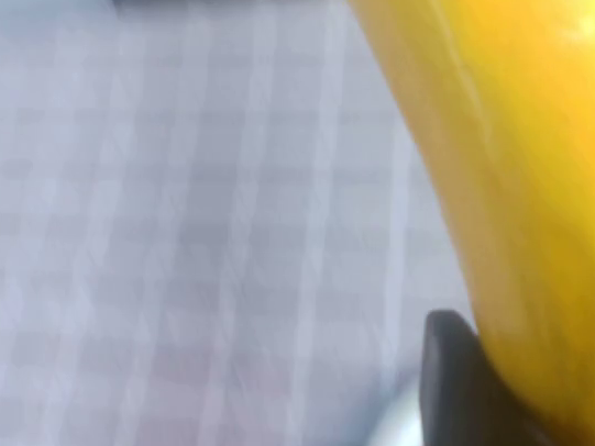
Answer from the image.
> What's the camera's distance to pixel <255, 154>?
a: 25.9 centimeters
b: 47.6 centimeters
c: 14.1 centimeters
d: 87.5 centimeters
b
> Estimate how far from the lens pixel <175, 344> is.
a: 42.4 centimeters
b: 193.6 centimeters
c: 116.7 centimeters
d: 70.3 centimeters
a
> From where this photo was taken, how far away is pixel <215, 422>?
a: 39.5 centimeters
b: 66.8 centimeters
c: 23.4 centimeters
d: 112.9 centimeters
a
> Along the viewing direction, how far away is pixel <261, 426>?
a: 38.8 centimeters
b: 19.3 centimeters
a
